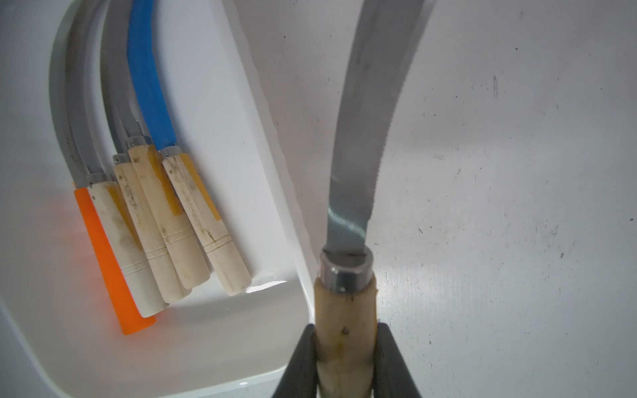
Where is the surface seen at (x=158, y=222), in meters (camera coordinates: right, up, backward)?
(-0.161, -0.014, -0.204)

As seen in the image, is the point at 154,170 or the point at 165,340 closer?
the point at 154,170

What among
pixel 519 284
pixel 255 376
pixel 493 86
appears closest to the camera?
pixel 255 376

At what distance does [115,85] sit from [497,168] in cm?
34.3

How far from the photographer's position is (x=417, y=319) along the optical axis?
22.0 cm

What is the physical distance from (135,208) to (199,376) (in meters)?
0.15

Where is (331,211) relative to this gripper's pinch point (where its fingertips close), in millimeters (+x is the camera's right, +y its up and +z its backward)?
(-1, 49, 33)

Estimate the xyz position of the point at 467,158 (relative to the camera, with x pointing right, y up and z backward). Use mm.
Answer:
(116, 39, -192)

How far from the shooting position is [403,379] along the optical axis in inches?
2.46

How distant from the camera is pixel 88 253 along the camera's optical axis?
8.55 inches

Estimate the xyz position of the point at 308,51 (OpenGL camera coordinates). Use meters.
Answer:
(-0.020, 0.120, -0.185)

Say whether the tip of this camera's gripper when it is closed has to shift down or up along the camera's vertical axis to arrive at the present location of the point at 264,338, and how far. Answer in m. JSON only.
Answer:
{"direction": "down", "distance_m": 0.054}

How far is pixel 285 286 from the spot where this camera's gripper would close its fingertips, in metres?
0.14

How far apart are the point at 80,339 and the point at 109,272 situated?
5.4 cm

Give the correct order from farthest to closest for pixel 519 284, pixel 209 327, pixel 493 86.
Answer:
pixel 209 327, pixel 519 284, pixel 493 86

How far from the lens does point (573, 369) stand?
0.21m

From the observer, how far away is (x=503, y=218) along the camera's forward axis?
19.8 cm

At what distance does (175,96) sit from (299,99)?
117 mm

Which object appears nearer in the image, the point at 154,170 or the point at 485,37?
the point at 485,37

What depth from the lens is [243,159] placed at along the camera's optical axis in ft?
0.68

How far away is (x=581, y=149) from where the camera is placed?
183 millimetres

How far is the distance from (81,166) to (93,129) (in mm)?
35

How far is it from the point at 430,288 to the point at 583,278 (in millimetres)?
133

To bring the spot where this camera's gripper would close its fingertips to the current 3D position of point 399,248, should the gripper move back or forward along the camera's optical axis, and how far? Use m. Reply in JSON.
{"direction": "forward", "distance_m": 0.115}

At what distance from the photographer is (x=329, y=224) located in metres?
0.06

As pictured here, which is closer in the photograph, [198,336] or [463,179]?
[463,179]

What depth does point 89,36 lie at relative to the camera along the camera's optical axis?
19.7cm
